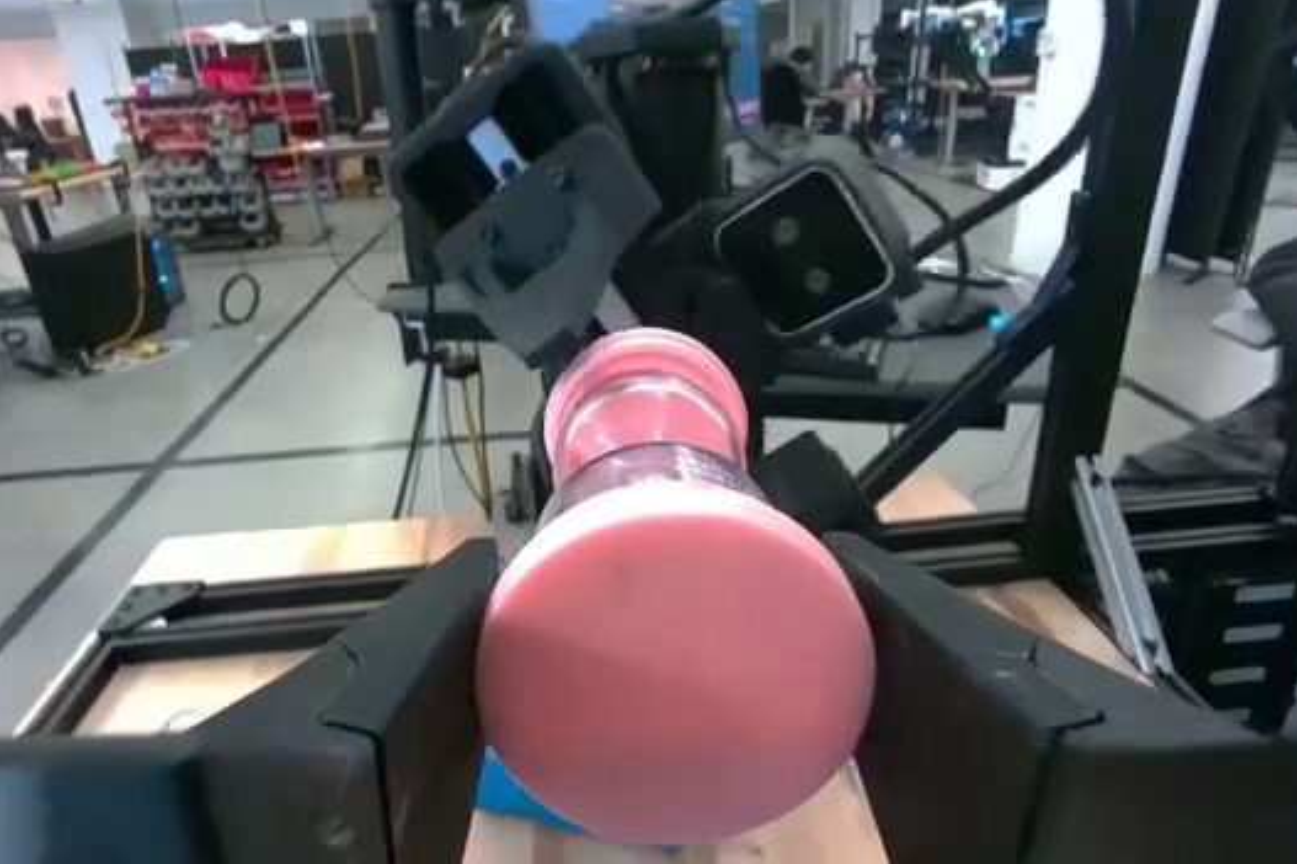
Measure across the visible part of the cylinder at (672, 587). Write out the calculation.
Physical size ≈ 3.8 cm
Edges: (477, 698), (792, 520)
Size in pixels = √((792 - 477)² + (698 - 520)²) = 362 px
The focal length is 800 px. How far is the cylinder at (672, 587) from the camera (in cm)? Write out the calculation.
Distance = focal length × physical size / size in pixels = 800 × 3.8 / 362 = 8.4 cm
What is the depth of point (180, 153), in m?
4.66
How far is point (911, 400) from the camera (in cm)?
80.0
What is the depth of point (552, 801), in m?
0.09
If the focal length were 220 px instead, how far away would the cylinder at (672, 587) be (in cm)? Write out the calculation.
Distance = focal length × physical size / size in pixels = 220 × 3.8 / 362 = 2.3 cm
